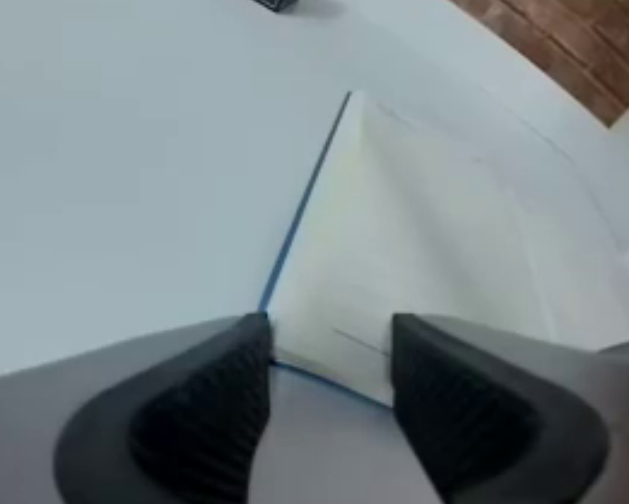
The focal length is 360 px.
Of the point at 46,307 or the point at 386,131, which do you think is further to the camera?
the point at 386,131

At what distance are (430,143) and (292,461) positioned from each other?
8.87 inches

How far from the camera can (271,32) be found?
25.5 cm

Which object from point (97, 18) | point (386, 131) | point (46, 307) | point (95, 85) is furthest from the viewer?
point (386, 131)

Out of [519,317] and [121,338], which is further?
[519,317]

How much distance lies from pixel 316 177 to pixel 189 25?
0.143m

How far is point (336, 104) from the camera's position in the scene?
9.34 inches

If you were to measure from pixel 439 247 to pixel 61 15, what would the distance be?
24.7 cm

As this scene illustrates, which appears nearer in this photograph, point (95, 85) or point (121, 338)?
point (121, 338)

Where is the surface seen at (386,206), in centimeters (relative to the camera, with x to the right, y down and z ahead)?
(3.7, -2.3, 18.6)

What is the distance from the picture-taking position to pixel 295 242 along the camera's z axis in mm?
156

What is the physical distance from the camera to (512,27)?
47.0cm

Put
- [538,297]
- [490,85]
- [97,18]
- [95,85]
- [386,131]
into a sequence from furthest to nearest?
[490,85], [386,131], [538,297], [97,18], [95,85]

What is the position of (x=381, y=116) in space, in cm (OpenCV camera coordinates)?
(5.0, -9.8, 25.2)

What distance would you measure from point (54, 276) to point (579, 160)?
26.93 inches

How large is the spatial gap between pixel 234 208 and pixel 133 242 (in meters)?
0.044

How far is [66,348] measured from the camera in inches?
3.89

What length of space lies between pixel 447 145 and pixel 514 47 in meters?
0.404

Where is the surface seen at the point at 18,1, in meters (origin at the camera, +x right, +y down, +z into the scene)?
(-0.172, -0.125, 0.139)

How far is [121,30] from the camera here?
17.1 centimetres

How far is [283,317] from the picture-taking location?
0.142 m

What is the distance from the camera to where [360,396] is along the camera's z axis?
0.145 meters

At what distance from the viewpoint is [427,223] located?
7.68 inches
